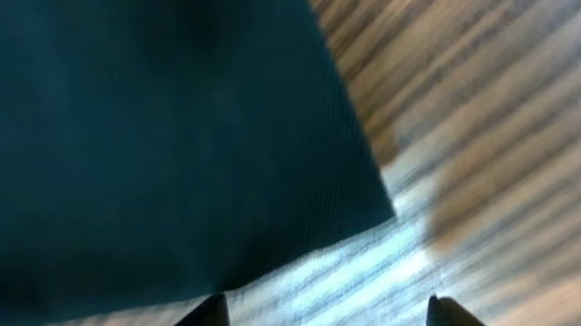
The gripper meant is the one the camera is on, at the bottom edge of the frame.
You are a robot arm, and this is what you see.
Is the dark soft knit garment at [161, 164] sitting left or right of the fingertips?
left

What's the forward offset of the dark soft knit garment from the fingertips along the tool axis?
2.1 centimetres

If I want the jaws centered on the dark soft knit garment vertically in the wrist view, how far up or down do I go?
2.9 centimetres up

